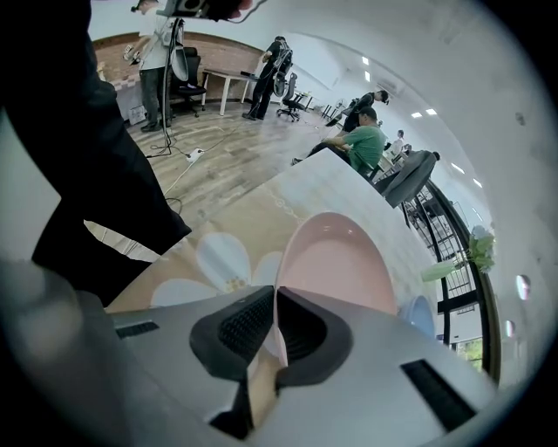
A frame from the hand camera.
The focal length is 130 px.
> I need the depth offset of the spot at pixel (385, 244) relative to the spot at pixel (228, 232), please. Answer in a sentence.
Taking the spot at pixel (228, 232) as the reference, the spot at pixel (385, 244) is farther away by 12.8 cm.
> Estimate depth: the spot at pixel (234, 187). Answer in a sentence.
The distance between the camera and the spot at pixel (234, 187) comes out to 116.3 cm.
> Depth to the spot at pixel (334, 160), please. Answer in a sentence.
Relative to the camera, the spot at pixel (334, 160) sits at a depth of 43.3 cm.
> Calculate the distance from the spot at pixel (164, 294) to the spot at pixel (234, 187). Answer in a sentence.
Measured point to point, the spot at pixel (164, 294) and the spot at pixel (234, 187) are 116.9 cm apart.
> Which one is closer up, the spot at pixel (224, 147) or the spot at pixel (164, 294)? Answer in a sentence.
Of the spot at pixel (224, 147) and the spot at pixel (164, 294), the shallower in depth is the spot at pixel (164, 294).
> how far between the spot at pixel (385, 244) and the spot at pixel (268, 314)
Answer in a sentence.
The spot at pixel (268, 314) lies at a distance from the spot at pixel (385, 244) of about 35.8 cm.
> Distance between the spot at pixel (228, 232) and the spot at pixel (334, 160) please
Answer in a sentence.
The distance of the spot at pixel (228, 232) from the spot at pixel (334, 160) is about 45.0 cm.
